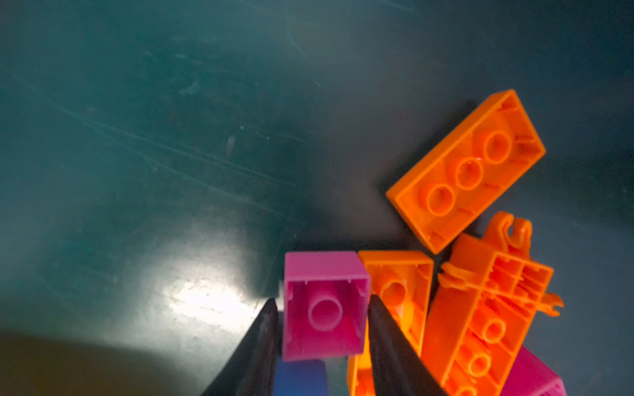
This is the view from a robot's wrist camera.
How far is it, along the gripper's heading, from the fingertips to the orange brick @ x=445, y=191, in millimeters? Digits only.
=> 21
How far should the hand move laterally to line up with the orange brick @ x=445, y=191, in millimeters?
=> right 56
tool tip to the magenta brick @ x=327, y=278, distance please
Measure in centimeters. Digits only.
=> 2.2
